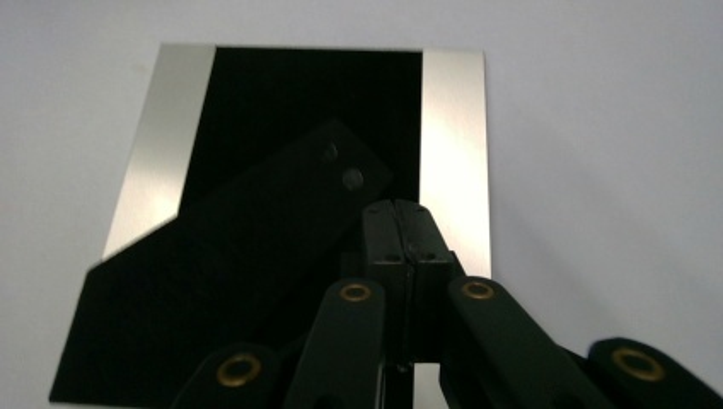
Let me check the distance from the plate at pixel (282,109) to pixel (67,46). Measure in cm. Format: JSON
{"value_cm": 12.5}

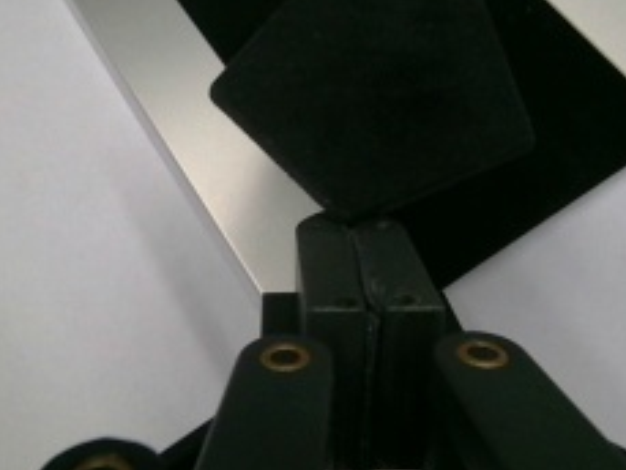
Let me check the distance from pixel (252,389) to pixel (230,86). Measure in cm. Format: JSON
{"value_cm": 6.4}

